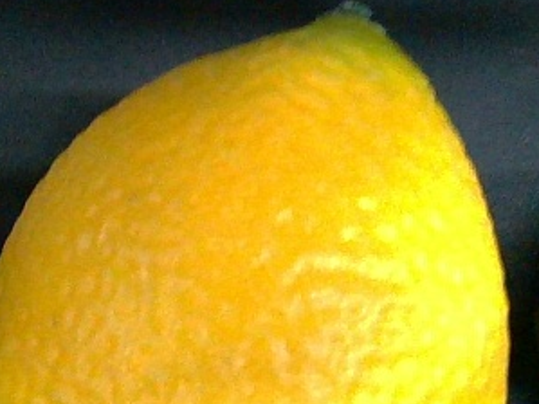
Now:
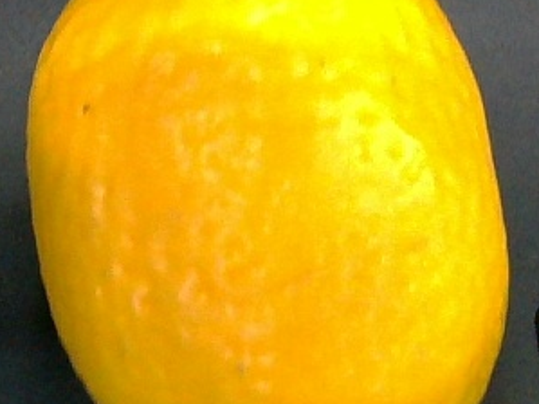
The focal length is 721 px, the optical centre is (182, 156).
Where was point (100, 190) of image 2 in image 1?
moved
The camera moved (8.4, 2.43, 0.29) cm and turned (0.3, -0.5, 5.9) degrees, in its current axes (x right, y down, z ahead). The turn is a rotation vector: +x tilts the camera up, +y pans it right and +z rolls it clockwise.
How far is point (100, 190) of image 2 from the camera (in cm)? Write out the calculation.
Same point in image 1: it moved, so can't triangulate
Estimated depth ≈ 7.4 cm
